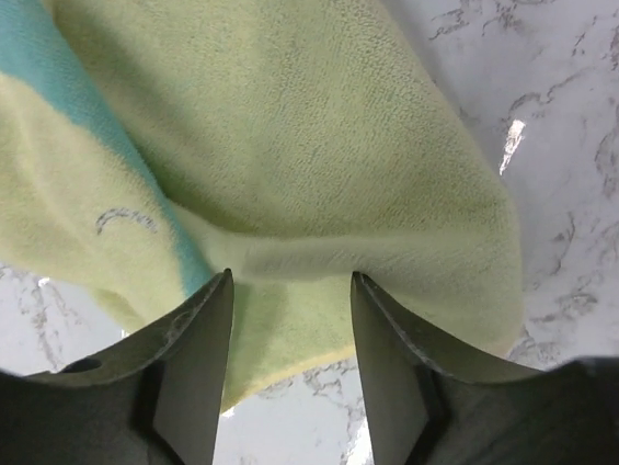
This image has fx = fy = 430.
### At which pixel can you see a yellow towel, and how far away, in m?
310,124, 0.157 m

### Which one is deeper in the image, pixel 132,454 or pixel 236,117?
Pixel 236,117.

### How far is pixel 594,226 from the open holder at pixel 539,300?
I'd need a view that shows the open holder, and this one doesn't.

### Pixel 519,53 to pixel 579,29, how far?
0.016 m.

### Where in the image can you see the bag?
I don't see the bag anywhere in the frame.

